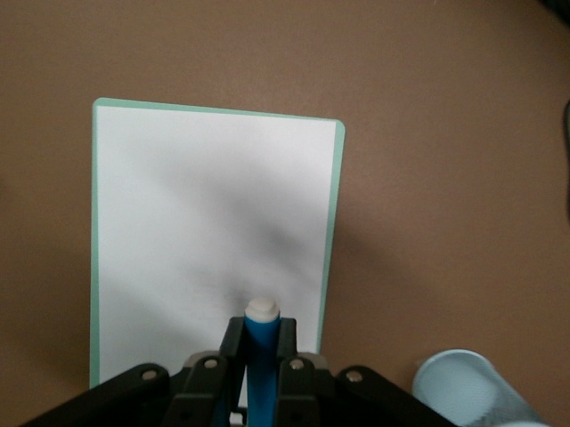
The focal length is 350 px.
At which pixel can you see the blue marker, and how far away, in centimetres?
x=264, y=351, 15cm
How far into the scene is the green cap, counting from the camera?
I can't find the green cap in this picture.
